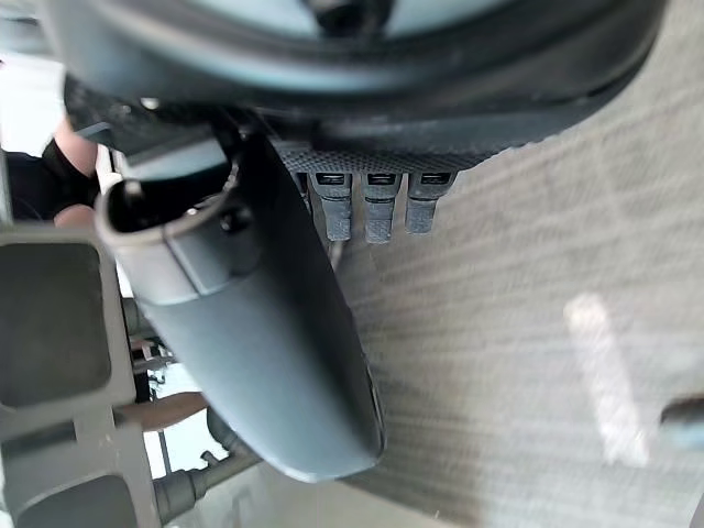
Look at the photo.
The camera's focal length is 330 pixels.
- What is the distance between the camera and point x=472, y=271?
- 67 cm
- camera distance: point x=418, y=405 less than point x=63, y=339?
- no
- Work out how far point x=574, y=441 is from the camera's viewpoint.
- 58 cm
